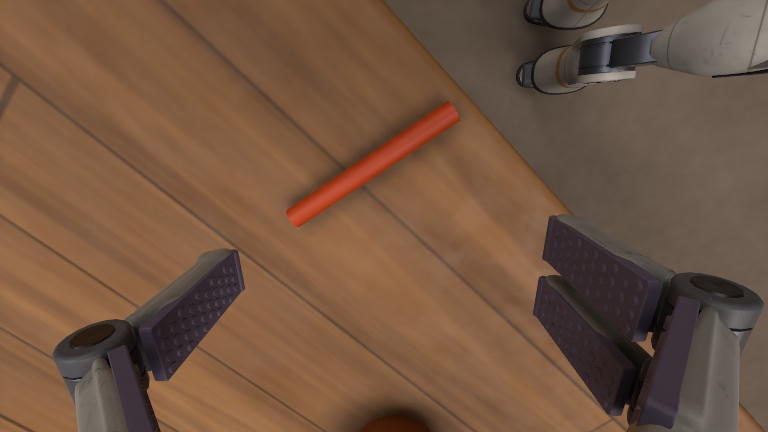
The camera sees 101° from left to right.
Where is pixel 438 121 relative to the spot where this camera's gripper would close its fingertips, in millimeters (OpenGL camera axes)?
(34, 83, -81)

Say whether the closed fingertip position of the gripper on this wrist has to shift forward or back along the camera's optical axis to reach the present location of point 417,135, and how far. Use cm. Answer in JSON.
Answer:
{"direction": "forward", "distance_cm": 8.4}

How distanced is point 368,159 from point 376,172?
0.035 feet

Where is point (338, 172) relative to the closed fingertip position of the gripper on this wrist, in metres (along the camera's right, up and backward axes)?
(-0.036, 0.054, -0.110)

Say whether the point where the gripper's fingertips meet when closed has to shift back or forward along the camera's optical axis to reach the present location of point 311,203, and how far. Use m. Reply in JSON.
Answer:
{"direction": "forward", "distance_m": 0.102}

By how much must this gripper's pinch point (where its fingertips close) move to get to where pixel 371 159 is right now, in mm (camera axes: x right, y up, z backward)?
(-11, 60, -92)

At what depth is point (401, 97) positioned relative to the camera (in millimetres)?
220

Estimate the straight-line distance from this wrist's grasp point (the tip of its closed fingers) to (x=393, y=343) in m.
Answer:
0.189

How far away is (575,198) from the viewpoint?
1090 millimetres

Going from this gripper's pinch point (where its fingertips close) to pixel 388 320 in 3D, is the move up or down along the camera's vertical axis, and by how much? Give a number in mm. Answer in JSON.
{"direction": "down", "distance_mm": 72}

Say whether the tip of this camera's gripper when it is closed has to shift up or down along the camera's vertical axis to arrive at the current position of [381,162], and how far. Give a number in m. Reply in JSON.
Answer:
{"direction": "up", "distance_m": 0.058}

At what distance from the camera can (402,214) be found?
0.249 m

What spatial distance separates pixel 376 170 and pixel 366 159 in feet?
0.034

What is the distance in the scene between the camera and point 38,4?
20.4cm

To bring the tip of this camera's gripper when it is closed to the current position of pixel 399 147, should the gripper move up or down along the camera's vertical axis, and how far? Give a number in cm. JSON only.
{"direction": "up", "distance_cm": 6.8}

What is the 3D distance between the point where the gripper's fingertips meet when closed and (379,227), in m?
0.125

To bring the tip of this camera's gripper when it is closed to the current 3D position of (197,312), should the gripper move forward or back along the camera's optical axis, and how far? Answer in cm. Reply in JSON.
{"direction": "back", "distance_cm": 2.8}

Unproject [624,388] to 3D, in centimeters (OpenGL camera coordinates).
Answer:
(6.5, -4.7, -8.6)

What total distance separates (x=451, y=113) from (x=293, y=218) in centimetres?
13.3

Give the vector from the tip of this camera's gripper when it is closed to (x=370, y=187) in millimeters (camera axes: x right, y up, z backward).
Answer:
(-13, 43, -113)
